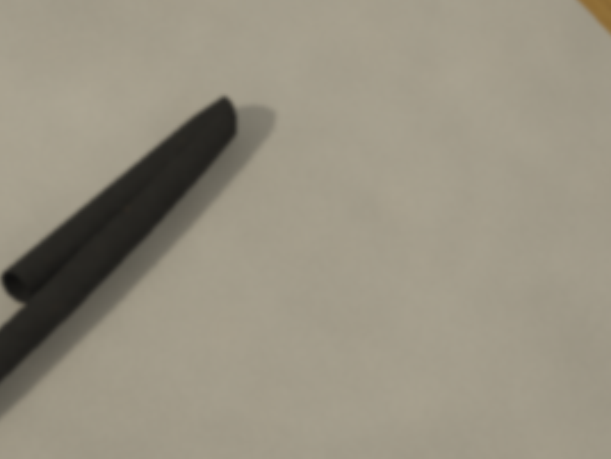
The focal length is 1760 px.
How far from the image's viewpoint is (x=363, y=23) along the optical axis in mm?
292

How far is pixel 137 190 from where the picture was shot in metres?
0.25

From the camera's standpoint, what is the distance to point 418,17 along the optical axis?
0.971 feet

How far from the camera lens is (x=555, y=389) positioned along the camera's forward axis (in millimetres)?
253

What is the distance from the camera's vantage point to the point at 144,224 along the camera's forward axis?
248 mm

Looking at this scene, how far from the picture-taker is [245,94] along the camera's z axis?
0.28 meters
